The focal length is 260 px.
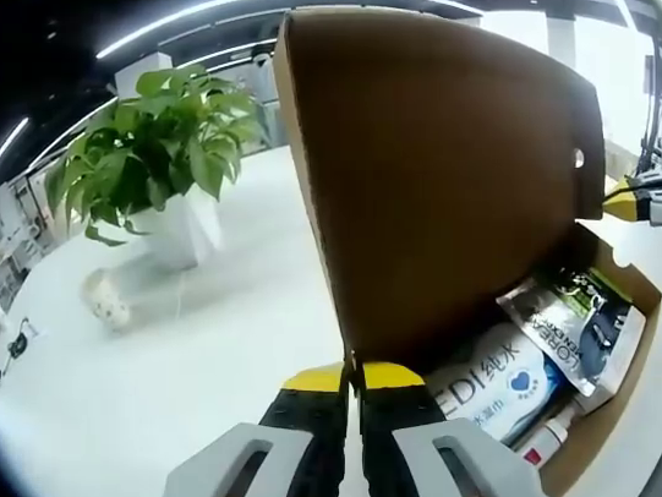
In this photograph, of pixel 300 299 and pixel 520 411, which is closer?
pixel 520 411

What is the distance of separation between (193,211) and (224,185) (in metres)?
0.35

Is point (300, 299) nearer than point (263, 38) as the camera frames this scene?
Yes

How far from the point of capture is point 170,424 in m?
0.18

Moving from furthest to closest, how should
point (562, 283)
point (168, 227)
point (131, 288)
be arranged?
point (131, 288)
point (168, 227)
point (562, 283)

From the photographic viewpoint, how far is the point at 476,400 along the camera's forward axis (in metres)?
0.12

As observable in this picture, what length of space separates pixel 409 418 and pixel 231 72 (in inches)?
248.05

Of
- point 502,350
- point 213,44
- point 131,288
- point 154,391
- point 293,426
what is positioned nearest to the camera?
point 293,426

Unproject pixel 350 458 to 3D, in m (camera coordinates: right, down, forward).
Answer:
(0.012, 0.166, 0.156)

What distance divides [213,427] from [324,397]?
194 millimetres

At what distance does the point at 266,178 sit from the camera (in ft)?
2.12

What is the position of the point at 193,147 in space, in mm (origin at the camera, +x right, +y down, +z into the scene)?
(-156, -113, 248)

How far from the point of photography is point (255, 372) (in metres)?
0.23

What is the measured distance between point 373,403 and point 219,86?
1.474ft

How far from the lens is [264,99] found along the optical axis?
88.88 inches

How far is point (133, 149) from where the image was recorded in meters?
0.24

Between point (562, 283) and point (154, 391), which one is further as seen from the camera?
point (154, 391)

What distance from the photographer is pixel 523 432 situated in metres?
0.11

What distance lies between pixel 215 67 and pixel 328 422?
6.48 m

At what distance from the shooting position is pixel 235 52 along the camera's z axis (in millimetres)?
4249

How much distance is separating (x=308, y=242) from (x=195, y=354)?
228 millimetres

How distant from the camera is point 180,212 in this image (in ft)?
1.08

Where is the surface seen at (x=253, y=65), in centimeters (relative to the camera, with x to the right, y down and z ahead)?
(-78.7, -178.9, 201.2)
